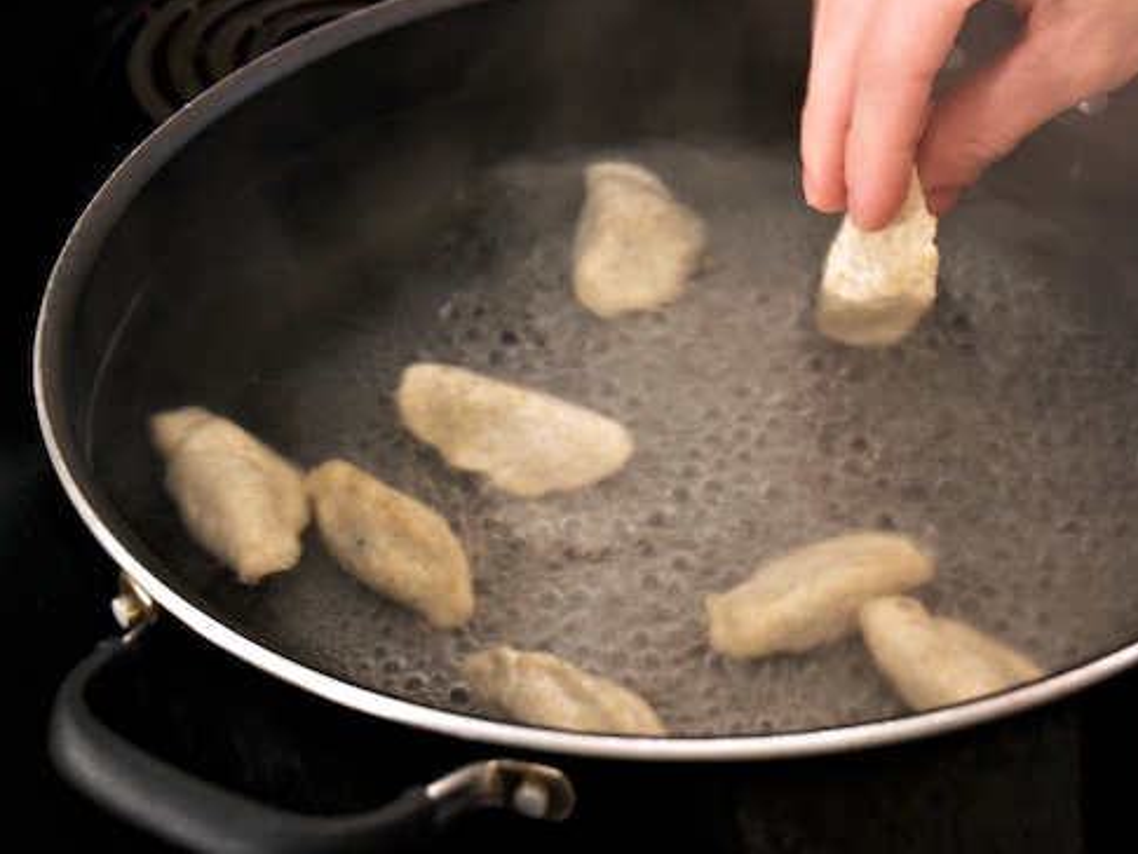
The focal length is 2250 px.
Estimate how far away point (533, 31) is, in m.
0.626
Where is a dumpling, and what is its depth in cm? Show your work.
Position in the image: (510, 430)
Edges: (397, 395), (622, 465)
Size in pixels = √((622 - 397)² + (465 - 395)²) = 236 px
Real size ≈ 5.8 cm
Depth = focal length · real size / size in pixels = 2250 · 5.8 / 236 = 55.3 cm
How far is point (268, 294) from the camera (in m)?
0.602
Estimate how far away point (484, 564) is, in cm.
52.9
